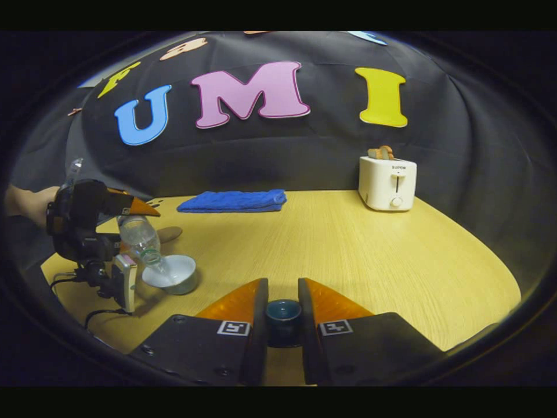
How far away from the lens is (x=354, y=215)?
0.472 m

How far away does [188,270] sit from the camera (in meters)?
0.235

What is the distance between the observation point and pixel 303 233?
16.21 inches

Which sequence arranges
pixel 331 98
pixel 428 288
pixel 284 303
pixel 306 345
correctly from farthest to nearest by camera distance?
pixel 331 98, pixel 428 288, pixel 284 303, pixel 306 345

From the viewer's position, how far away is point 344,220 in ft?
1.471

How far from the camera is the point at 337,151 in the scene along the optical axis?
0.593 m

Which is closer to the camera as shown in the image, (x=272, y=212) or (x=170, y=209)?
(x=272, y=212)

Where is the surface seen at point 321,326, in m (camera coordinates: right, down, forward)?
(0.019, 0.059, 0.066)

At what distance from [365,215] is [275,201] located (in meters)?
0.269

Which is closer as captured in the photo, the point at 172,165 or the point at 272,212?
the point at 272,212

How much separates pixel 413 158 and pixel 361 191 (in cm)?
27.9

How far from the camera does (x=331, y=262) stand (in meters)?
0.298

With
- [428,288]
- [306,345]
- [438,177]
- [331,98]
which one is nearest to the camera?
[306,345]

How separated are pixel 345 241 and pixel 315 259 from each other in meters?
0.089

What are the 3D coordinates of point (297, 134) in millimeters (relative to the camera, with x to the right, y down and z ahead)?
(62, -283, 573)

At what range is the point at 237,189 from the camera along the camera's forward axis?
2.319 feet

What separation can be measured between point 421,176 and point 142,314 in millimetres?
934

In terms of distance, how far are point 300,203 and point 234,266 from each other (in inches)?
13.42

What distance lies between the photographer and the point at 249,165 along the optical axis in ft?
2.127

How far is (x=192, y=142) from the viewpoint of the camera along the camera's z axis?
60.5 centimetres

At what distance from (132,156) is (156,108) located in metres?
0.280

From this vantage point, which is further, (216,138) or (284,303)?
(216,138)

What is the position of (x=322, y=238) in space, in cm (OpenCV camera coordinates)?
(9.4, 7.0, 38.1)
